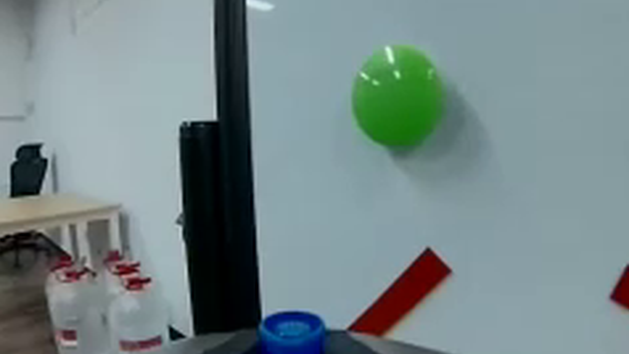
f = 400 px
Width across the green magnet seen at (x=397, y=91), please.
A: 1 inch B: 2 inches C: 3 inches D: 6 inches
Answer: A
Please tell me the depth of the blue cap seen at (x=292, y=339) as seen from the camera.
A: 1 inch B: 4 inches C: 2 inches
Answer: B
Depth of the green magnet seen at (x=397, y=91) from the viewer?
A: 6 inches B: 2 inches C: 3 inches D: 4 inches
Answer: D
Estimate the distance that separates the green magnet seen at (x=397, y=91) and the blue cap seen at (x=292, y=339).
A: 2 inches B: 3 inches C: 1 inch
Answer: B
